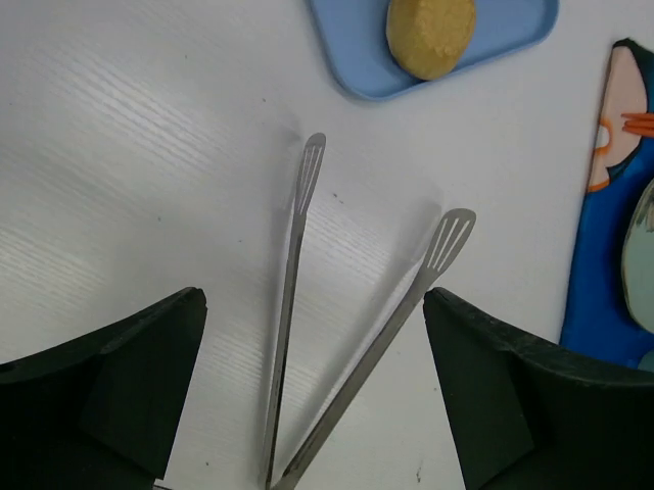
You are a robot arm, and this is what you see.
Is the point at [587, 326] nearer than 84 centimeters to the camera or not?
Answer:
Yes
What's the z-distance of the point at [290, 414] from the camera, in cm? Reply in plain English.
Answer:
In camera coordinates, the point at [290, 414] has a depth of 30.7 centimeters.
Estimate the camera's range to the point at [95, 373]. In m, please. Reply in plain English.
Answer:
Relative to the camera, the point at [95, 373] sits at a depth of 0.083 meters.
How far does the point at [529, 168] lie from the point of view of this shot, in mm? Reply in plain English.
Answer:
In this image, the depth of the point at [529, 168] is roughly 363 millimeters.
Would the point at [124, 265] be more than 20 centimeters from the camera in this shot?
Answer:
Yes
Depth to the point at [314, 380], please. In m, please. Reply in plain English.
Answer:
The camera is separated from the point at [314, 380] by 0.311 meters.
